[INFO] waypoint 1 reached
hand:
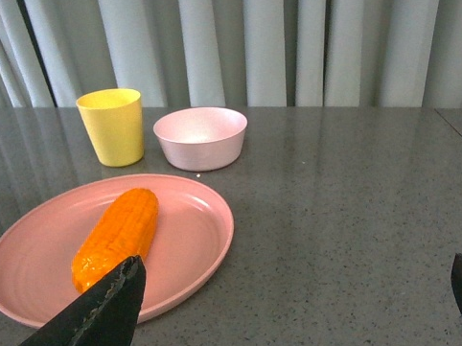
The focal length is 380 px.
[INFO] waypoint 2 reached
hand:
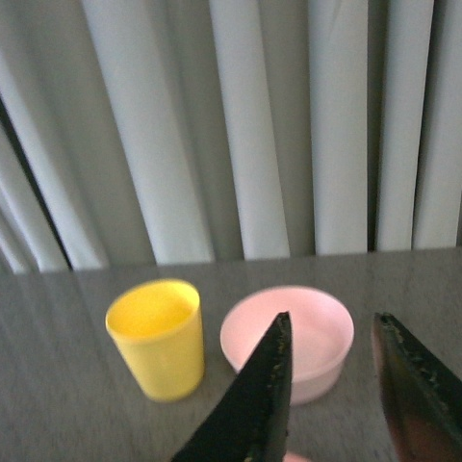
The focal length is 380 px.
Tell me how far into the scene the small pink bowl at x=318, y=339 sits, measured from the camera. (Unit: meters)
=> 0.395m
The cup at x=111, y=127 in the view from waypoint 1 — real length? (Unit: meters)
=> 0.105m
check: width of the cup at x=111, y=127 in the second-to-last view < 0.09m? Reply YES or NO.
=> YES
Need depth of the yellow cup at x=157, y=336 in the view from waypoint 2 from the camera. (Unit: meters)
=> 0.298m
